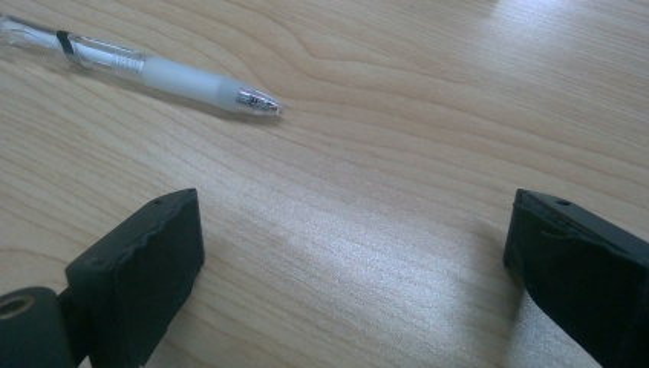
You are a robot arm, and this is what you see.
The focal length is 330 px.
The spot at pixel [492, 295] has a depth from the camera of 9.7cm.
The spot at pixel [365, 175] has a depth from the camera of 11.3cm.
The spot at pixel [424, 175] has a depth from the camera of 11.3cm.
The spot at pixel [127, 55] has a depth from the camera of 12.6cm.
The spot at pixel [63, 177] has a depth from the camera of 11.3cm.
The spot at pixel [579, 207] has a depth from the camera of 7.4cm.
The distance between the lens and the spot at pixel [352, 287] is 9.7cm.
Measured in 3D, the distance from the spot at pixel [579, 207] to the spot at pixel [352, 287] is 5.9cm.
